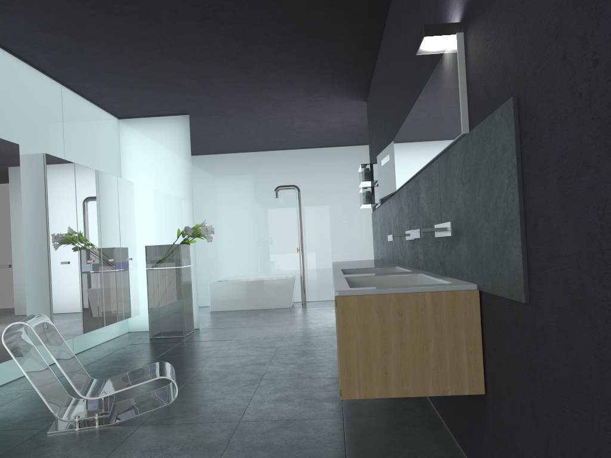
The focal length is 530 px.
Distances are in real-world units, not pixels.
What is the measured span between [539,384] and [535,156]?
84cm

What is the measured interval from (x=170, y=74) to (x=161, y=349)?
382 centimetres

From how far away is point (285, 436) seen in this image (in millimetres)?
3709

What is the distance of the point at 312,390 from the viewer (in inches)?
192

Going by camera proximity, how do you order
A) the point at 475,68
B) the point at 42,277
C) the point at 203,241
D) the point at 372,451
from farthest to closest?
the point at 203,241
the point at 42,277
the point at 372,451
the point at 475,68

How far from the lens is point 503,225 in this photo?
2.23 meters

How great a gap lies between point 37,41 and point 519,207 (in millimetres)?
5848

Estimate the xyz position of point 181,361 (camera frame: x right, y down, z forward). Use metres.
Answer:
(-1.54, 1.50, 6.56)

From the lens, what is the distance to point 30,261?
6.11 metres

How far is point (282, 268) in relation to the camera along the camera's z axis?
13.0 metres

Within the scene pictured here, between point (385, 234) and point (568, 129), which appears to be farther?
point (385, 234)

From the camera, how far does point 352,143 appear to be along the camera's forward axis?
1276cm

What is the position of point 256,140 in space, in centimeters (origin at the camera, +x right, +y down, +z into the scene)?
(-109, -224, 1183)

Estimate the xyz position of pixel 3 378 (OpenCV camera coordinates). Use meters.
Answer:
(-3.29, 1.50, 5.77)

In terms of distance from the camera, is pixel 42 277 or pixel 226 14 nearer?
pixel 226 14

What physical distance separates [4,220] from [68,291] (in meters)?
1.46

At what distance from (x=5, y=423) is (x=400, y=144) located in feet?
13.9

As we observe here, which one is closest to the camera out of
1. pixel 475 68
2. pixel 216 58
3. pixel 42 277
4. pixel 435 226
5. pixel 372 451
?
pixel 475 68

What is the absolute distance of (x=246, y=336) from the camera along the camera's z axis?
8.24 meters

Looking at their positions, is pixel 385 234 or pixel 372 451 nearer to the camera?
pixel 372 451

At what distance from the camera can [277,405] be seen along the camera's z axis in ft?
14.6

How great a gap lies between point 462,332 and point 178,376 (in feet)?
12.7

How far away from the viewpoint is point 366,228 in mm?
12957
